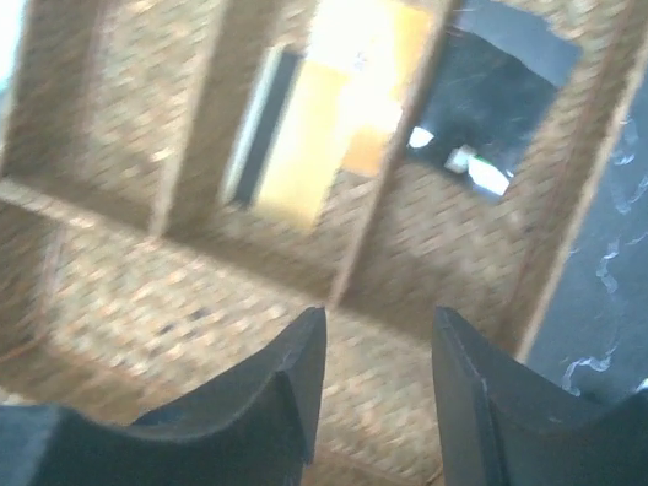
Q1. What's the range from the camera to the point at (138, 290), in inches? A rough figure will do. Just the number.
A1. 12

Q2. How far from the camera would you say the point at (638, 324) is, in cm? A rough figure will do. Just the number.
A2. 26

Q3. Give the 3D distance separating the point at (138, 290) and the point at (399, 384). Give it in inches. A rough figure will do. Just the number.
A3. 6

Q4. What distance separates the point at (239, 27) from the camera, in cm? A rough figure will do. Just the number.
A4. 24

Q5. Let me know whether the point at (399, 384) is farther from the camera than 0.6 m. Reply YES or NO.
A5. NO

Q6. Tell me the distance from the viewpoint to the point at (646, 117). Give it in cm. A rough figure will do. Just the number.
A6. 25

